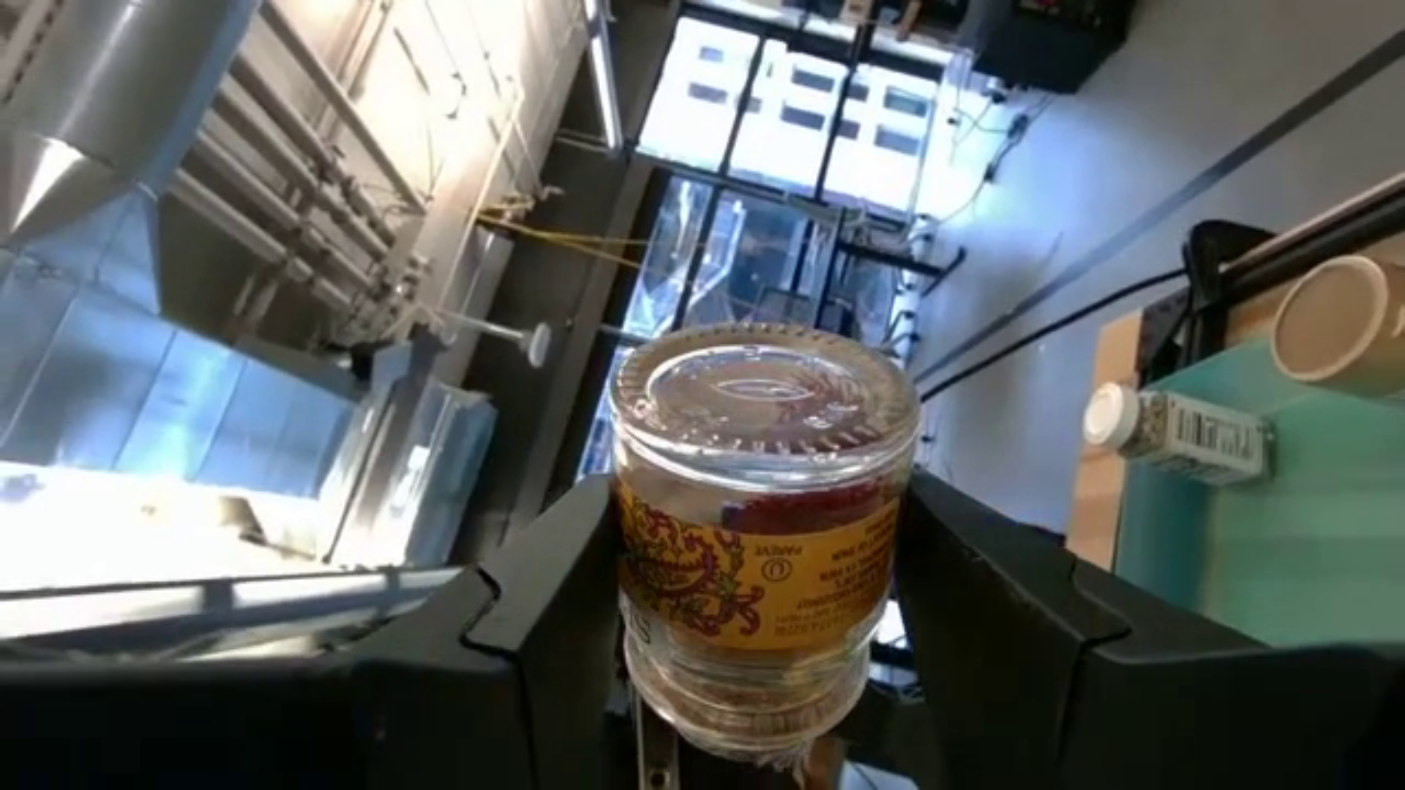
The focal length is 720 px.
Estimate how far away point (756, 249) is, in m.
4.25
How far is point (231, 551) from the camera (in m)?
2.47
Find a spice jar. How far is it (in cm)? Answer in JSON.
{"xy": [762, 407], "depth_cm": 9.5}
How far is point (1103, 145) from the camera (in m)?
2.81
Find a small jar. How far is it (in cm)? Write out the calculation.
Position in the image: (1193, 437)
Endpoints: (1168, 470), (1188, 398)
Size in the image = √((1188 − 1168)² + (470 − 398)²) = 75 px
Physical size ≈ 5.0 cm
Distance = focal length × physical size ÷ size in the image = 720 × 5.0 ÷ 75 = 48.0 cm
